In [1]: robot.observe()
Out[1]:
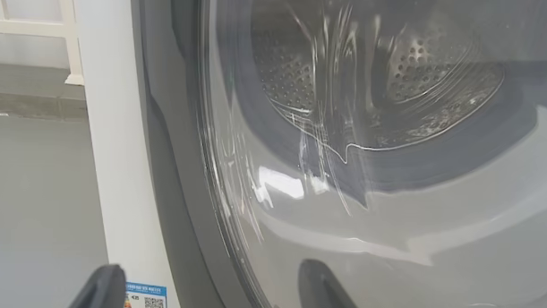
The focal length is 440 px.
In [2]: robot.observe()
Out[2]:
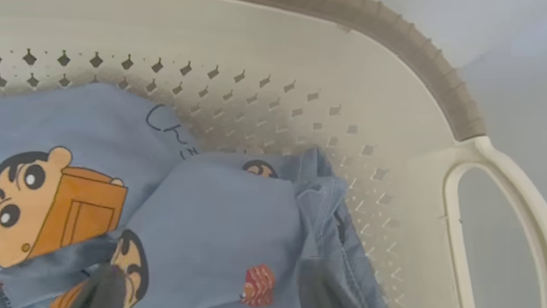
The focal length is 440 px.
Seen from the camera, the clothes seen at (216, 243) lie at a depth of 138 millimetres.
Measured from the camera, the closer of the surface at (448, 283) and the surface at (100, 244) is the surface at (100, 244).
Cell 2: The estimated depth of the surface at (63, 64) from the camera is 152 millimetres.
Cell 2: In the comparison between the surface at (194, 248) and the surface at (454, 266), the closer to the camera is the surface at (194, 248).
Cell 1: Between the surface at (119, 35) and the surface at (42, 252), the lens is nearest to the surface at (119, 35).
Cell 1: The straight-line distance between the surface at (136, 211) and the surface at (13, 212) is 478 millimetres.
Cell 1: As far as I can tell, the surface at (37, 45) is 1208 millimetres from the camera.
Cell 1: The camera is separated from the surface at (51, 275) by 686 millimetres.
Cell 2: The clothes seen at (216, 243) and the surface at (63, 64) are 83 millimetres apart.
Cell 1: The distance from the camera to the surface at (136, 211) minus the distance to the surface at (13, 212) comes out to -322 millimetres.
